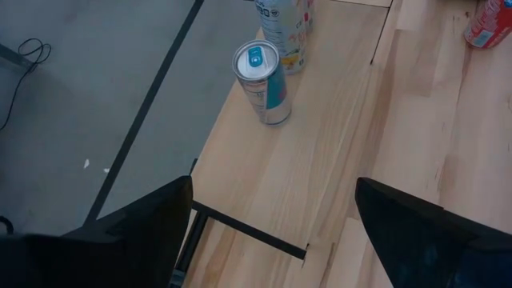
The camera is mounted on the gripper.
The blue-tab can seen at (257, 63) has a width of 4.9 cm.
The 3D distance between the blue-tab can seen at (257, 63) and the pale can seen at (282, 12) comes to 6.6 cm.
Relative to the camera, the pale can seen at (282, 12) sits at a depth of 28.4 cm.
